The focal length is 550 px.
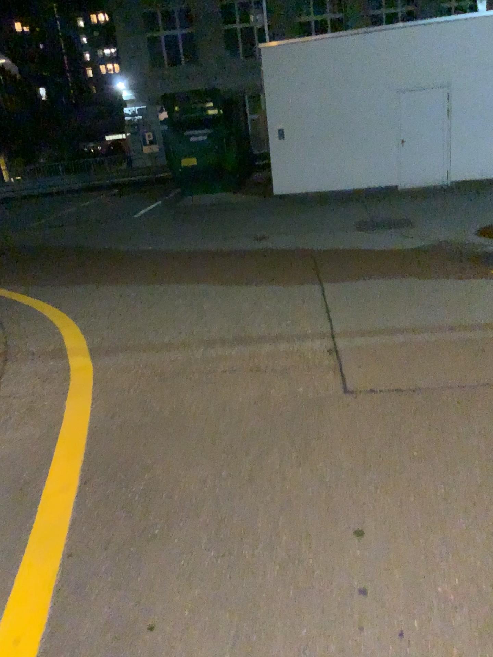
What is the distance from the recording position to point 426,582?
5.76ft

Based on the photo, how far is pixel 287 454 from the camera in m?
2.53

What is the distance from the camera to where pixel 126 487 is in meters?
2.43

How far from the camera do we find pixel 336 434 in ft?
8.71

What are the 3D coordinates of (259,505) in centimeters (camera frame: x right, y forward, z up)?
(6, 221, -74)

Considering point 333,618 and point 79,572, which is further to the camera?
point 79,572

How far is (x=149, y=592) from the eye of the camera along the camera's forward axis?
1.85 meters

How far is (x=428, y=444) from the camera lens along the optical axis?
247 cm

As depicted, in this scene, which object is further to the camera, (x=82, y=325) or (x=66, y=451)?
(x=82, y=325)

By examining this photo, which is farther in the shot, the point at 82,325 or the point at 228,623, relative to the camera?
the point at 82,325

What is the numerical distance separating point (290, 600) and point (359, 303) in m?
3.23

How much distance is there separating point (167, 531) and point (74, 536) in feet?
1.24

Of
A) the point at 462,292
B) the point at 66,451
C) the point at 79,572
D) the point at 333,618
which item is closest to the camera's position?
the point at 333,618

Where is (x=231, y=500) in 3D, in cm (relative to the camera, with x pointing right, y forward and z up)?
(-6, 226, -74)

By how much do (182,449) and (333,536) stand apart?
3.11 feet

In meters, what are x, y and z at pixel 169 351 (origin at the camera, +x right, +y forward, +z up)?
(-0.56, 4.02, -0.22)

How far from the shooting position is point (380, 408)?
285 cm

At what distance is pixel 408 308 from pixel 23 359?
3072 mm

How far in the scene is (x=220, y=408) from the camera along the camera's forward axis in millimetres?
3049

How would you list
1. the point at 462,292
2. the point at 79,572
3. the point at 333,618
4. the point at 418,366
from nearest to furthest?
the point at 333,618
the point at 79,572
the point at 418,366
the point at 462,292

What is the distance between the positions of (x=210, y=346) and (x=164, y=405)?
93 centimetres

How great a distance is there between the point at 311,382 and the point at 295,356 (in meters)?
0.43

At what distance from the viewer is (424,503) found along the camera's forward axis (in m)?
2.11
